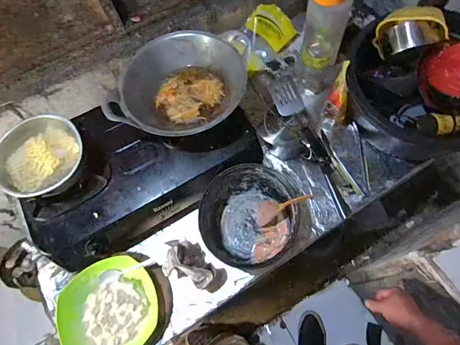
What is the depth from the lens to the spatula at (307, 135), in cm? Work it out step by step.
Edge pixels: (278, 73), (325, 172)
True size across the view ≈ 29.9 cm
Size in pixels = sqrt((325 - 278)^2 + (172 - 73)^2) = 110 px
Focal length ≈ 310 px
Depth = focal length * true size / size in pixels = 310 * 29.9 / 110 = 84.3 cm
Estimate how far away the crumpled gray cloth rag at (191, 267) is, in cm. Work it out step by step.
Edge pixels: (165, 254), (214, 274)
True size across the view ≈ 12.7 cm
Size in pixels = sqrt((214 - 165)^2 + (274 - 254)^2) = 53 px
Depth = focal length * true size / size in pixels = 310 * 12.7 / 53 = 74.3 cm
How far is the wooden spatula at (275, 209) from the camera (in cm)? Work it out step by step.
Edge pixels: (256, 222), (312, 195)
True size across the view ≈ 15.5 cm
Size in pixels = sqrt((312 - 256)^2 + (222 - 195)^2) = 62 px
Depth = focal length * true size / size in pixels = 310 * 15.5 / 62 = 77.5 cm
